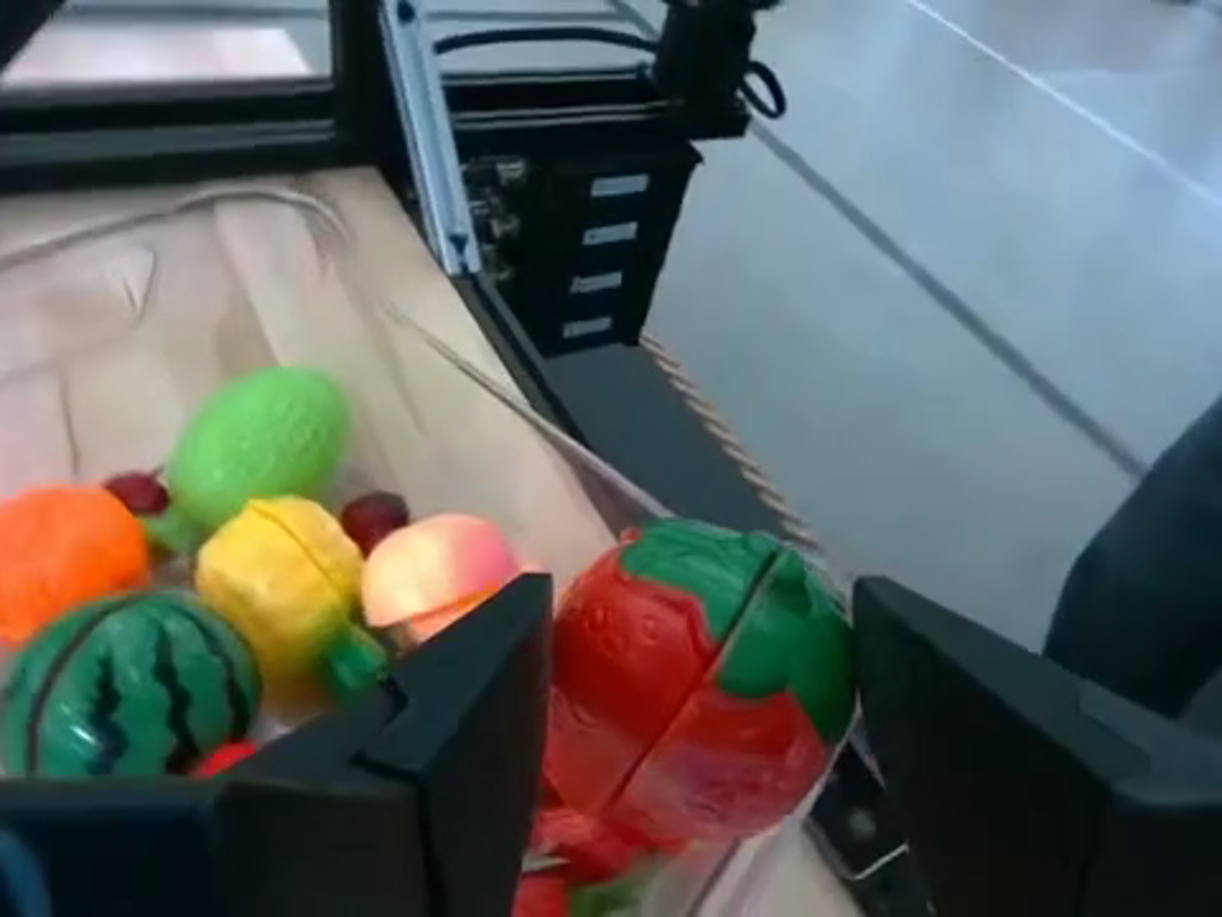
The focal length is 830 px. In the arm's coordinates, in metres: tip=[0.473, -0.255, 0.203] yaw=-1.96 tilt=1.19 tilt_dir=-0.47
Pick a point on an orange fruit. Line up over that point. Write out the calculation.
Orange fruit: pixel (42, 554)
Spot straight below the gripper: (704, 610)
Error right in the picture: about -0.162 m
Error up in the picture: about 0.091 m
Picture right, in the arm's axes = (cos(yaw), sin(yaw)) = (cos(-1.96), sin(-1.96)) = (-0.379, -0.925)
Picture up, in the arm's axes = (-sin(yaw), cos(yaw)) = (0.925, -0.379)
Move = error right * picture right + error up * picture up = -0.162 * (-0.379, -0.925) + 0.091 * (0.925, -0.379) = (0.146, 0.115) m
New position = tip + move = (0.473, -0.255) + (0.146, 0.115) = (0.619, -0.140) m
Distance to move = sqrt(0.146^2 + 0.115^2) = 0.186 m
Lined up to begin with (within 0.02 m)? 0.186 >= 0.02, so no
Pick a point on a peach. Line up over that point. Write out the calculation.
Peach: pixel (439, 566)
Spot straight below the gripper: (704, 610)
Error right in the picture: about -0.047 m
Error up in the picture: about 0.098 m
Picture right, in the arm's axes = (cos(yaw), sin(yaw)) = (cos(-1.96), sin(-1.96)) = (-0.379, -0.925)
Picture up, in the arm's axes = (-sin(yaw), cos(yaw)) = (0.925, -0.379)
Move = error right * picture right + error up * picture up = -0.047 * (-0.379, -0.925) + 0.098 * (0.925, -0.379) = (0.108, 0.006) m
New position = tip + move = (0.473, -0.255) + (0.108, 0.006) = (0.581, -0.249) m
Distance to move = sqrt(0.108^2 + 0.006^2) = 0.108 m
Lined up to begin with (within 0.02 m)? 0.108 >= 0.02, so no
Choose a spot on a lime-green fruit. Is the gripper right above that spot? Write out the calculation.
Lime-green fruit: pixel (263, 439)
Spot straight below the gripper: (704, 610)
Error right in the picture: about -0.115 m
Error up in the picture: about 0.145 m
Picture right, in the arm's axes = (cos(yaw), sin(yaw)) = (cos(-1.96), sin(-1.96)) = (-0.379, -0.925)
Picture up, in the arm's axes = (-sin(yaw), cos(yaw)) = (0.925, -0.379)
Move = error right * picture right + error up * picture up = -0.115 * (-0.379, -0.925) + 0.145 * (0.925, -0.379) = (0.178, 0.051) m
New position = tip + move = (0.473, -0.255) + (0.178, 0.051) = (0.651, -0.204) m
Distance to move = sqrt(0.178^2 + 0.051^2) = 0.185 m
Lined up (within 0.02 m)? 0.185 >= 0.02, so no
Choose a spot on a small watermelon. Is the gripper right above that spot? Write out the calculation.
Small watermelon: pixel (95, 686)
Spot straight below the gripper: (704, 610)
Error right in the picture: about -0.121 m
Error up in the picture: about 0.042 m, after correcting for the viewing angle (in raw pixels, the point is below the landing spot)
Picture right, in the arm's axes = (cos(yaw), sin(yaw)) = (cos(-1.96), sin(-1.96)) = (-0.379, -0.925)
Picture up, in the arm's axes = (-sin(yaw), cos(yaw)) = (0.925, -0.379)
Move = error right * picture right + error up * picture up = -0.121 * (-0.379, -0.925) + 0.042 * (0.925, -0.379) = (0.085, 0.096) m
New position = tip + move = (0.473, -0.255) + (0.085, 0.096) = (0.558, -0.159) m
Distance to move = sqrt(0.085^2 + 0.096^2) = 0.128 m
Lined up (within 0.02 m)? 0.128 >= 0.02, so no
